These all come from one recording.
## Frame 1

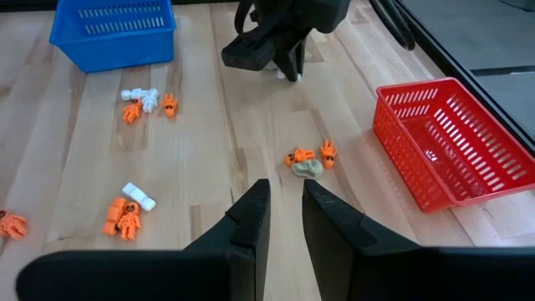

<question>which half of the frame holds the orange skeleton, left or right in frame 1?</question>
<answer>Left</answer>
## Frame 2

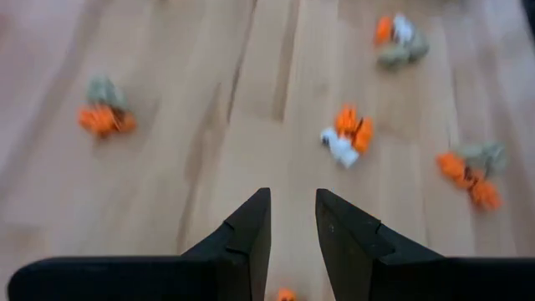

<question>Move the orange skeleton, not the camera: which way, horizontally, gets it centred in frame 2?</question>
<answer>Left</answer>
